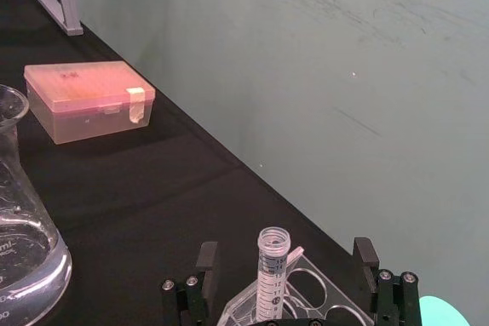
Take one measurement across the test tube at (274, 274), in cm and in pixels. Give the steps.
Physical size ≈ 1.6 cm
Opposite edges: (257, 274), (285, 275)
Size in pixels = √((285 − 257)² + (275 − 274)²) = 28 px
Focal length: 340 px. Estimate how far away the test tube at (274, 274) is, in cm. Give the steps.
Distance from the camera = focal length × physical size / size in pixels = 340 × 1.6 / 28 = 19.4 cm
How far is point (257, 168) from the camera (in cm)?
95.7
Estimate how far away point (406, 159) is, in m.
0.674
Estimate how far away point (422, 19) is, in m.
0.596
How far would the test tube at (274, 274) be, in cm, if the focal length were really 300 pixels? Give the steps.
Distance from the camera = focal length × physical size / size in pixels = 300 × 1.6 / 28 = 17.1 cm
